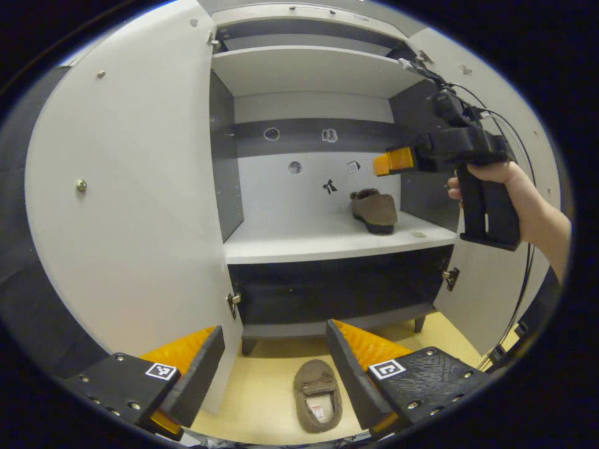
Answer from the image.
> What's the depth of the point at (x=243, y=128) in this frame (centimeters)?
Roughly 45.1 cm
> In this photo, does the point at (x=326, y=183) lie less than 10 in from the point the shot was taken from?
No
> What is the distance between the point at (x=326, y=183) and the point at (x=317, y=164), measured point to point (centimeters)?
Roughly 5.9 cm
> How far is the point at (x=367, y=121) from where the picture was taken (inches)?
Roughly 18.1 in
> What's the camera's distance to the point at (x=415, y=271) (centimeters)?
Roughly 49.4 cm
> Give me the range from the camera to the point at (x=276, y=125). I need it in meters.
Roughly 0.454 m
